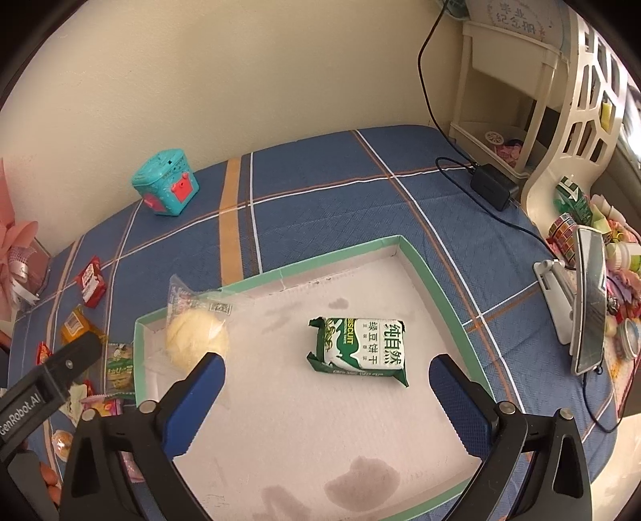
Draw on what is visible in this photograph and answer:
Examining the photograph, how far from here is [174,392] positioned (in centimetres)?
7.1

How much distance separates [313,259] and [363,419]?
0.479ft

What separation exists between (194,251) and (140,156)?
298mm

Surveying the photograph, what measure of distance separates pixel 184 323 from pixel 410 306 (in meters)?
0.201

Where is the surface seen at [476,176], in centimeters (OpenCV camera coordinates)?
(22.6, -15.7, 29.0)

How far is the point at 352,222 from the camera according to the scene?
279 millimetres

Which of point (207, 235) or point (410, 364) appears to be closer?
point (410, 364)

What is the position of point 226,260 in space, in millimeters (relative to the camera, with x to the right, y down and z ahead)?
(-112, -25, 266)

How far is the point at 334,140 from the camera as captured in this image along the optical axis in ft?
1.273

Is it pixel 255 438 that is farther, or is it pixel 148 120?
pixel 148 120

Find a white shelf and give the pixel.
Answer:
(561, 120)

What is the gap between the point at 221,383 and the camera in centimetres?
9.7

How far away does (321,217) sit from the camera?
0.286 meters

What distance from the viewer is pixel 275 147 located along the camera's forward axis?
15.50 inches

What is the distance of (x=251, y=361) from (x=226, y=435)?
0.074 metres

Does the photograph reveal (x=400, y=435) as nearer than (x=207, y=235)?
Yes

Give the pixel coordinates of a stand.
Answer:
(587, 313)

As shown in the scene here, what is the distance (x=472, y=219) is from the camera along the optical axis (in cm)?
27.6

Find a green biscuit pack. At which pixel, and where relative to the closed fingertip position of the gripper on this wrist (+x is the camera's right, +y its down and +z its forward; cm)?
(364,346), offset (2.9, 1.2, 5.1)

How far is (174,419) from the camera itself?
0.060 meters
